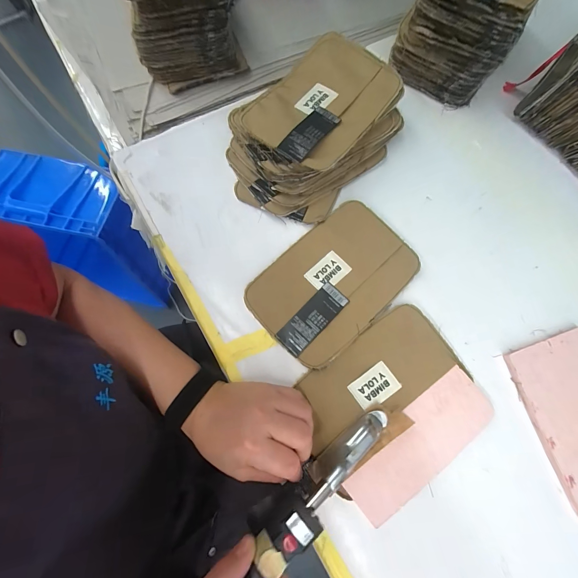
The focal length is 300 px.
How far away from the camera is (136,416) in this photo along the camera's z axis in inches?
10.05

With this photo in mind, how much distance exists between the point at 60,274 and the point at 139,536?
25.2 cm

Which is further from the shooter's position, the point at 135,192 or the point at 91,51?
the point at 91,51

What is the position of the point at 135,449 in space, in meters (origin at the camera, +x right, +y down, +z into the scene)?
(-0.121, 0.127, 0.237)

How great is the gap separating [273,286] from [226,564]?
250mm

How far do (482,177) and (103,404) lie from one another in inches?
20.57

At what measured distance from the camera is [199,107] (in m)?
0.45

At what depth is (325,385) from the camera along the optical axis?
0.33 meters

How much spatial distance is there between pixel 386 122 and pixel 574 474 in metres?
0.45

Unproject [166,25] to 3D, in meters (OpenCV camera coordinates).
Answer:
(-0.157, -0.338, 0.383)

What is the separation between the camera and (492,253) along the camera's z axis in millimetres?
391

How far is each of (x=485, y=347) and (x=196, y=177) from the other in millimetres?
415

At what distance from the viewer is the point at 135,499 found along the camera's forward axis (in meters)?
0.22

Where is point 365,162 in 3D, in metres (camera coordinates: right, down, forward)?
(0.102, -0.169, 0.400)

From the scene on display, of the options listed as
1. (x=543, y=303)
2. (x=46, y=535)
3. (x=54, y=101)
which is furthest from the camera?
(x=54, y=101)

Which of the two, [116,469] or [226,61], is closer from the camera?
[116,469]

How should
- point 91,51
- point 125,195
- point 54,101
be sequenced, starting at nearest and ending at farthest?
point 125,195
point 91,51
point 54,101

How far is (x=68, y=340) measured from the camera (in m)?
0.24

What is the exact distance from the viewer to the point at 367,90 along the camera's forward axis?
0.38m

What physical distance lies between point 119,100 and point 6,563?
20.77 inches

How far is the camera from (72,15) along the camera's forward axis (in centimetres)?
48.7

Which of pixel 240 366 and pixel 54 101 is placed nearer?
pixel 240 366

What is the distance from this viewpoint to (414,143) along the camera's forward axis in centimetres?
41.4
